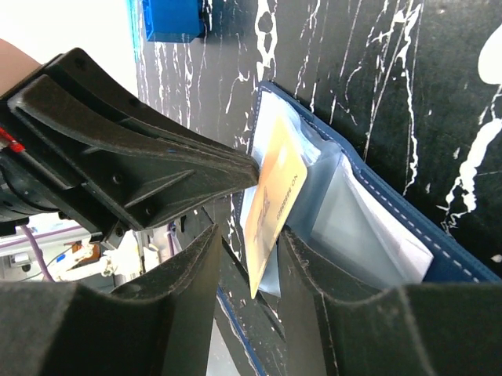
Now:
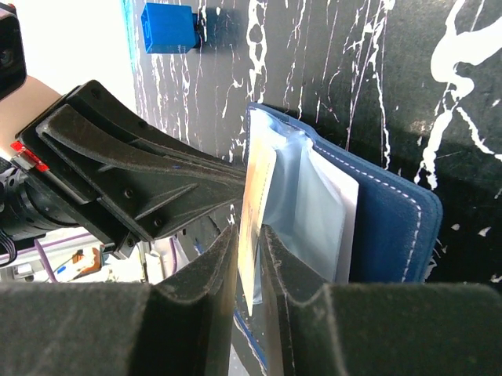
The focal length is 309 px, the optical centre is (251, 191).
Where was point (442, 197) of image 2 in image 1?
[482, 221]
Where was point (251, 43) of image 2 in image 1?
[260, 33]
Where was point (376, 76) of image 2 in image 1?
[405, 74]
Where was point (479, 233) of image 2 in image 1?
out of view
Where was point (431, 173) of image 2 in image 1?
[468, 192]
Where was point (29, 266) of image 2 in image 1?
[26, 255]
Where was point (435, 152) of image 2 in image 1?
[476, 168]
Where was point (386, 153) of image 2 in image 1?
[412, 165]
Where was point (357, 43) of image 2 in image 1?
[384, 35]
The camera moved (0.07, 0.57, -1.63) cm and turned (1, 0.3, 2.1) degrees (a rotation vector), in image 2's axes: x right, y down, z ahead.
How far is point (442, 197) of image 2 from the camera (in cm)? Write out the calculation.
Match in image 1: (482, 221)
Lens distortion: small
Without the rotation = (482, 221) rotated by (-1, -0.3, -2.1) degrees = (481, 218)
Shift in x = 481 - 442 = 39 px
Pixels from centre = 481 - 251 = 230 px
Depth = (focal length × move right - pixels from centre × move ahead) / shift = (309 × 0.07 - 230 × (-1.63)) / 39 = (21.63 - (-374.9)) / 39 = 396.53 / 39 = 10.2 cm
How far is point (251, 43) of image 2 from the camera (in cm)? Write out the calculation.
Match in image 1: (260, 33)
Lens distortion: small
Without the rotation = (260, 33) rotated by (-1, -0.3, -2.1) degrees = (253, 40)
Shift in y = 40 - 43 = -3 px, too small to triangulate
Depth ≈ 19.4 cm
